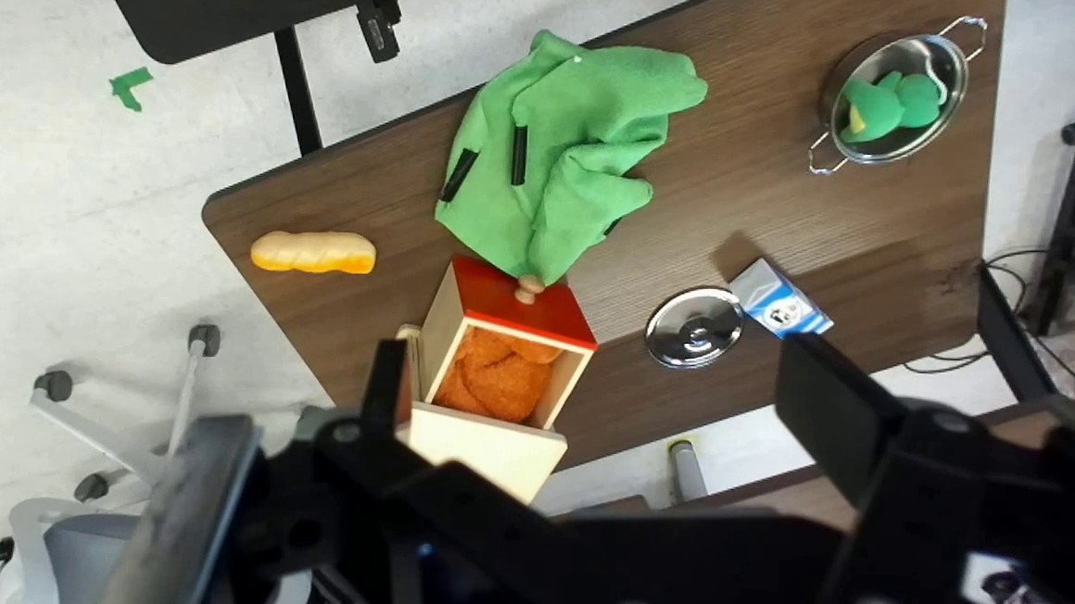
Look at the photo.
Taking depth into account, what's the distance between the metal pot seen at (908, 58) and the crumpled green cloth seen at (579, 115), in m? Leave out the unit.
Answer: 0.251
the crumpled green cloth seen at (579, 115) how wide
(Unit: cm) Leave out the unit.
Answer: 21.4
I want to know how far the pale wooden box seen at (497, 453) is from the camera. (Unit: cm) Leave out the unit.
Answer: 59.4
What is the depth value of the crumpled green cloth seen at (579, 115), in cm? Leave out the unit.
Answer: 50.5
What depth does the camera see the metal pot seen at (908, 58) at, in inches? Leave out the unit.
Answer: 20.1
